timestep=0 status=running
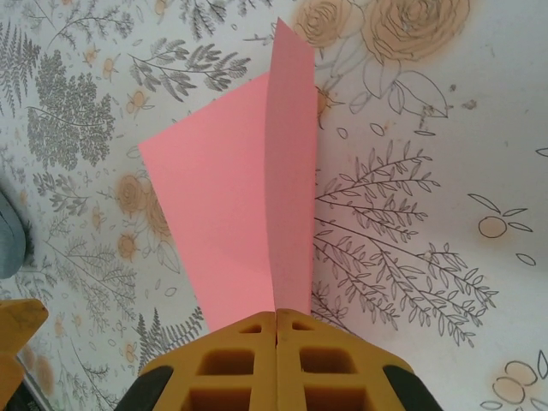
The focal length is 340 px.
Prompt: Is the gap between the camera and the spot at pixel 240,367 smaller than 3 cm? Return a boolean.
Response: false

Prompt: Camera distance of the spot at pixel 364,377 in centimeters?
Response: The depth is 6.0 cm.

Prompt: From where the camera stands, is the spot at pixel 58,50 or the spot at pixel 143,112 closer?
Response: The spot at pixel 143,112 is closer to the camera.

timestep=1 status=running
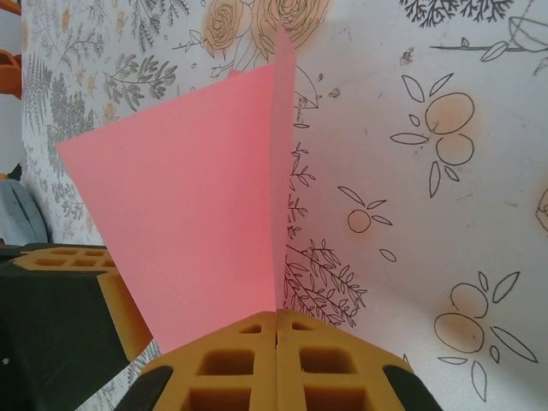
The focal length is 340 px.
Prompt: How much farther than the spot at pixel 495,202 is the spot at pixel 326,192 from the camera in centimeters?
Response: Roughly 3.6 cm farther from the camera.

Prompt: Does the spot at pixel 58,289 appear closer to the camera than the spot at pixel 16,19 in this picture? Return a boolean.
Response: true

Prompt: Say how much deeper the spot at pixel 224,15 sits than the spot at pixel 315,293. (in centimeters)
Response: It's 2.8 cm deeper.

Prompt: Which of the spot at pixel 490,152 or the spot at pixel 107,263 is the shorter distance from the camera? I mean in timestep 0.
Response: I'd say the spot at pixel 490,152.

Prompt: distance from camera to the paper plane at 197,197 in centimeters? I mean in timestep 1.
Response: The camera is 10.3 cm from the paper plane at 197,197.

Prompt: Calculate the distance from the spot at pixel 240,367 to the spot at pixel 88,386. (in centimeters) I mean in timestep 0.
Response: About 29.5 cm apart.

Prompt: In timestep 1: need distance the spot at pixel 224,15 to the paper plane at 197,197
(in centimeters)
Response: Estimated: 10.1 cm.

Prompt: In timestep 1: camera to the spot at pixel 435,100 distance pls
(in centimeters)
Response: It's about 9.5 cm away.

